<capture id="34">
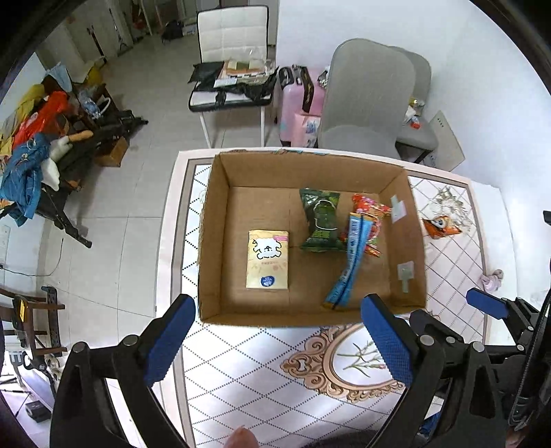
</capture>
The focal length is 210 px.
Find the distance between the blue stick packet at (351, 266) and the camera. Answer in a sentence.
The blue stick packet at (351, 266) appears at a camera distance of 33.1 cm.
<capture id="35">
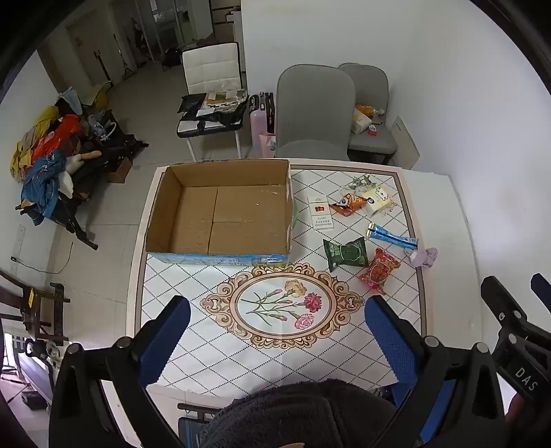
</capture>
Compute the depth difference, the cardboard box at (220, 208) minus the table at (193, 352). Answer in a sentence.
The distance from the camera to the cardboard box at (220, 208) minus the distance to the table at (193, 352) comes out to 13.6 cm.
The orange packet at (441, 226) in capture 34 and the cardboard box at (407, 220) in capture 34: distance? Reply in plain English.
Straight-line distance, the orange packet at (441, 226) in capture 34 to the cardboard box at (407, 220) in capture 34: 14.3 cm.
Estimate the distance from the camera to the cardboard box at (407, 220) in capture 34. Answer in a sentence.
Along the camera's viewing axis, the cardboard box at (407, 220) in capture 34 is 32.6 cm out.
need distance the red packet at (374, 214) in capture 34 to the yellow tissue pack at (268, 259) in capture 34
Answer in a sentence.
A straight line from the red packet at (374, 214) in capture 34 to the yellow tissue pack at (268, 259) in capture 34 would be 21.6 cm long.
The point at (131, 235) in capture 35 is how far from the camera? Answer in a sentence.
Judging by eye, the point at (131, 235) in capture 35 is 132.0 cm from the camera.
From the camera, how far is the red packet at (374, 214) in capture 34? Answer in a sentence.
Relative to the camera, the red packet at (374, 214) in capture 34 sits at a depth of 36.9 cm.
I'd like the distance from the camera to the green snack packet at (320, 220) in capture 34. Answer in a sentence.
The range from the camera to the green snack packet at (320, 220) in capture 34 is 34.8 cm.
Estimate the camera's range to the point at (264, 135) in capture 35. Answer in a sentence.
The camera sees the point at (264, 135) in capture 35 at a depth of 115.2 cm.
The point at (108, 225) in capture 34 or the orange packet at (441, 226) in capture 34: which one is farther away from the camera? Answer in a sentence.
Measured from the camera, the farther of the point at (108, 225) in capture 34 and the orange packet at (441, 226) in capture 34 is the point at (108, 225) in capture 34.
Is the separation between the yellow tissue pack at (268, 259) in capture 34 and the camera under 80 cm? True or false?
true
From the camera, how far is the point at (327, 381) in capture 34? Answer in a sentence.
Relative to the camera, the point at (327, 381) in capture 34 sits at a depth of 32.1 cm.
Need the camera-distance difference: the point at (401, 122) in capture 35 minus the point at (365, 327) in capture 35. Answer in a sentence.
From the viewpoint, the point at (401, 122) in capture 35 is farther than the point at (365, 327) in capture 35 by approximately 54.5 cm.
